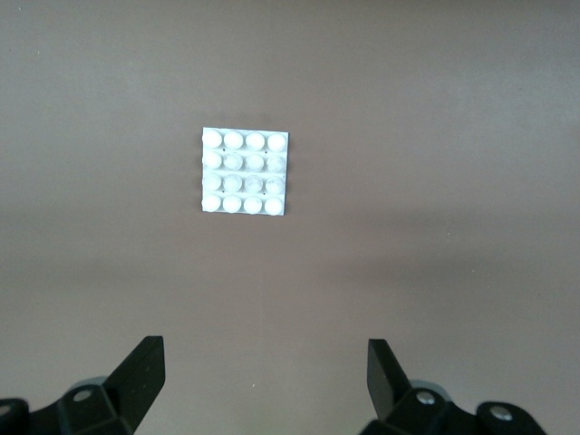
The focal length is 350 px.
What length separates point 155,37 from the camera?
499 millimetres

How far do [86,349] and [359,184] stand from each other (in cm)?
54.3

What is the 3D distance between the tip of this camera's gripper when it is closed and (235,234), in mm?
410

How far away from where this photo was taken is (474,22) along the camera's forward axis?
50.3 cm

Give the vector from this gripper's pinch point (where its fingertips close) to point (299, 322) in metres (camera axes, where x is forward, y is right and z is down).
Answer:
(0.435, 0.023, 0.117)

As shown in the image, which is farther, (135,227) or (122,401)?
(135,227)

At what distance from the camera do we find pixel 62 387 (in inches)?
24.29

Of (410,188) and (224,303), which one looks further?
(224,303)

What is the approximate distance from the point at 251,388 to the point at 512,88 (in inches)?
25.66

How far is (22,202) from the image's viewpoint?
546 millimetres

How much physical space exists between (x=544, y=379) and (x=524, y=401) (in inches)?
2.19

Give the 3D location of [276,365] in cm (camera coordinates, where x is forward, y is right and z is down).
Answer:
(61.6, -2.7, 25.9)

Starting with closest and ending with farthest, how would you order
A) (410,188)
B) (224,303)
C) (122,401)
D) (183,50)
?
(122,401) → (183,50) → (410,188) → (224,303)

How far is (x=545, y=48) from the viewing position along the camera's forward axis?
51.3 centimetres

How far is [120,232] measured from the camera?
1.836ft

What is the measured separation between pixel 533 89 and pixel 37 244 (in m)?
0.812

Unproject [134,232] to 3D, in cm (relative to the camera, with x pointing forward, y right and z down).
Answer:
(56.0, -25.3, 2.2)

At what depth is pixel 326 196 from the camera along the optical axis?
1.817 feet

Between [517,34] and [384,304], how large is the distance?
0.458m

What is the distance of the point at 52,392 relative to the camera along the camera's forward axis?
24.38 inches

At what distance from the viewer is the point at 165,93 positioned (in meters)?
0.516

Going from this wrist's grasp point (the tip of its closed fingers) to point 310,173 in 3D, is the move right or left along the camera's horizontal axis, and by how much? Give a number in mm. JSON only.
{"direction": "right", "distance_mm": 39}

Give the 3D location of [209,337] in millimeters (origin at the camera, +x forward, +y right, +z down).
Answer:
(602, -142, 204)

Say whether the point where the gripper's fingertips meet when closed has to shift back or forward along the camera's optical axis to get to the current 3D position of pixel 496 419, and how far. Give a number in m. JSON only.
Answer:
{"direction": "back", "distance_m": 0.070}

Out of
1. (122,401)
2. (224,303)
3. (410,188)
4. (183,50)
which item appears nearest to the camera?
(122,401)

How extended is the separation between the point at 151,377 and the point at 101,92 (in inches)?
19.91

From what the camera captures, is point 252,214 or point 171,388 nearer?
point 252,214
